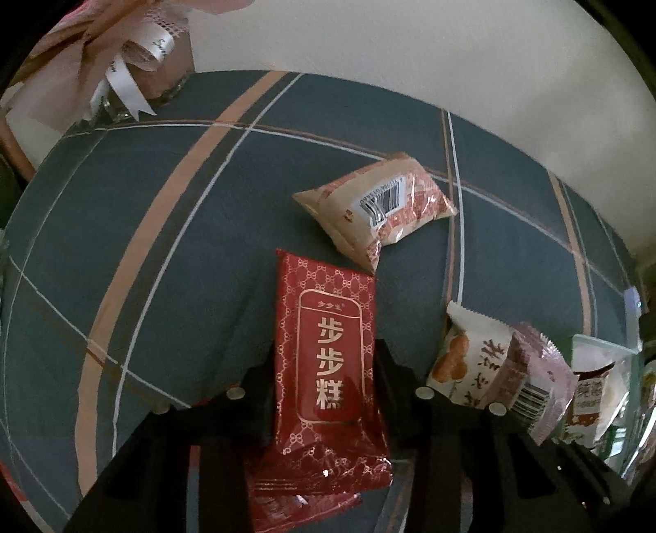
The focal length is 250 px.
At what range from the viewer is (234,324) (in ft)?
0.451

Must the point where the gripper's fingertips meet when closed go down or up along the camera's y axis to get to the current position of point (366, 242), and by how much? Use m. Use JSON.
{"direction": "up", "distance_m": 0.055}

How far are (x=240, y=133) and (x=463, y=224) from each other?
215 millimetres

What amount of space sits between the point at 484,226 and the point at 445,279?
0.247 feet

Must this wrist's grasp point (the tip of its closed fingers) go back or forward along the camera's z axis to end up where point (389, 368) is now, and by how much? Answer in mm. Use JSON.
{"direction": "back", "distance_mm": 31}

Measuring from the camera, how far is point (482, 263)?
0.171 meters

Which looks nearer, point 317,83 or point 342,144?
point 342,144

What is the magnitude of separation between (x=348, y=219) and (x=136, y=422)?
18.2cm

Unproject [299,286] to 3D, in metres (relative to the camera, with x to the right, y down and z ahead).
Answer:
(-0.012, 0.003, 0.115)

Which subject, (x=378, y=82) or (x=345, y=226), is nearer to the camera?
(x=345, y=226)

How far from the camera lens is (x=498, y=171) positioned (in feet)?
0.727

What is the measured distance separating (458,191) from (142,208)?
27.4 centimetres

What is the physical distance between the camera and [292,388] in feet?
0.297

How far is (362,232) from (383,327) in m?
0.057

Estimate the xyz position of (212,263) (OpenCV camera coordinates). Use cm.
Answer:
(-7.3, -1.1, 14.9)

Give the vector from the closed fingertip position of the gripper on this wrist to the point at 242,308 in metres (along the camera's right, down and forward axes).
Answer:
(-0.049, -0.019, 0.011)

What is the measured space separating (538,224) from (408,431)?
27.2 centimetres

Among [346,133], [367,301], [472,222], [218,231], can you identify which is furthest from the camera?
[346,133]

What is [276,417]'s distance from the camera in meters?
0.084

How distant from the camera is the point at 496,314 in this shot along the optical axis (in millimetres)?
157

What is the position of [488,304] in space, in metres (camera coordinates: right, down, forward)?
(0.120, 0.018, 0.159)

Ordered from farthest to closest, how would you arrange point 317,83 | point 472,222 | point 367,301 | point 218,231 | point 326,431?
1. point 317,83
2. point 472,222
3. point 218,231
4. point 367,301
5. point 326,431

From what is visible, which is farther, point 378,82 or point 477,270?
point 378,82

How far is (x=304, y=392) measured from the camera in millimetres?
92

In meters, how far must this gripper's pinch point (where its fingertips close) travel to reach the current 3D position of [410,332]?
0.054

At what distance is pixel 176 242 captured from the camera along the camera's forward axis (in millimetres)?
151

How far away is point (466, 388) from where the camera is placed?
0.122 meters
